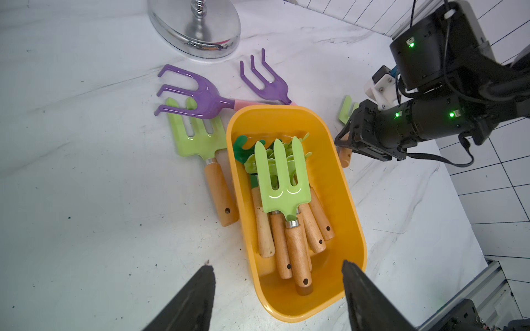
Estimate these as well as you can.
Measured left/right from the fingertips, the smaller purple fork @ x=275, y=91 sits 0.4 cm to the right.
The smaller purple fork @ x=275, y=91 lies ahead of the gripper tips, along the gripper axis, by 30.6 cm.
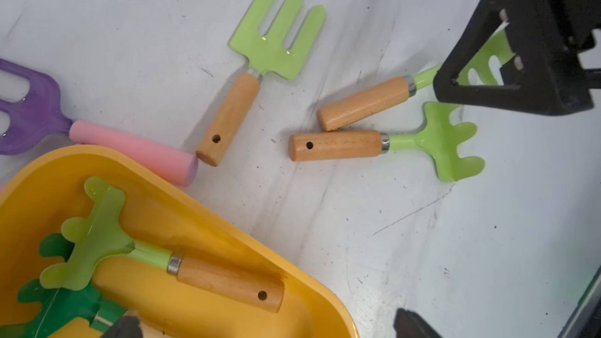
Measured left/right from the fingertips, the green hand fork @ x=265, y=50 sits 0.6 cm to the right.
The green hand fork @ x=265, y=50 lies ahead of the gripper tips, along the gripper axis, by 22.8 cm.
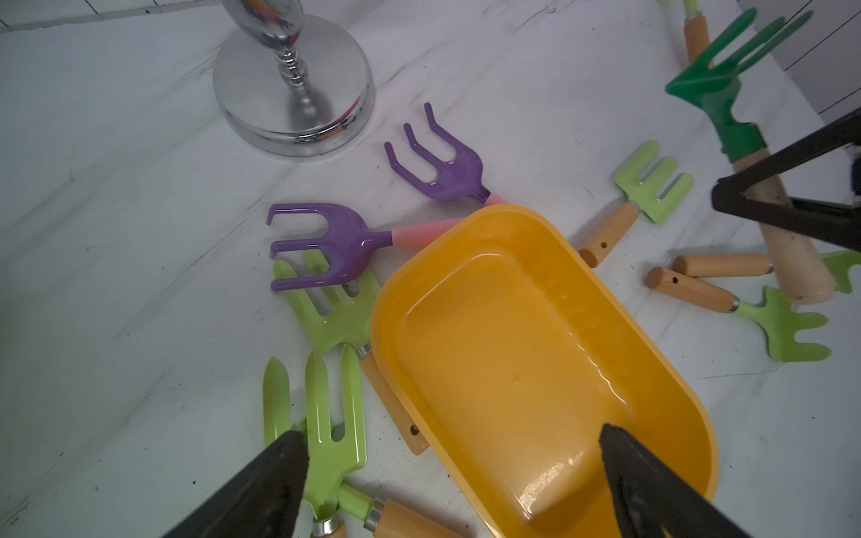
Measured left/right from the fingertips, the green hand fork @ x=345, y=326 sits 8.1 cm to the left.
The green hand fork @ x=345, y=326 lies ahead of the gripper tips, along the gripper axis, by 14.0 cm.
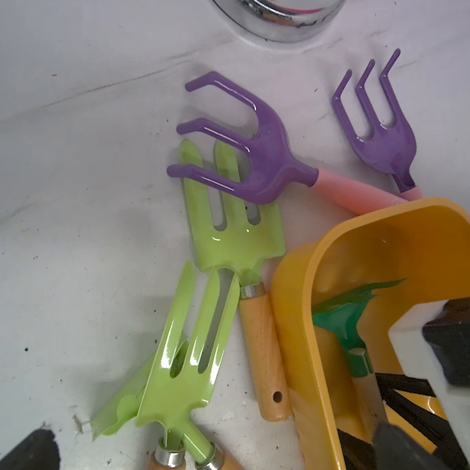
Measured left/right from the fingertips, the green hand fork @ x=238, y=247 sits 2.3 cm to the right.
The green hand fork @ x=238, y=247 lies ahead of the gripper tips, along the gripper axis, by 15.0 cm.
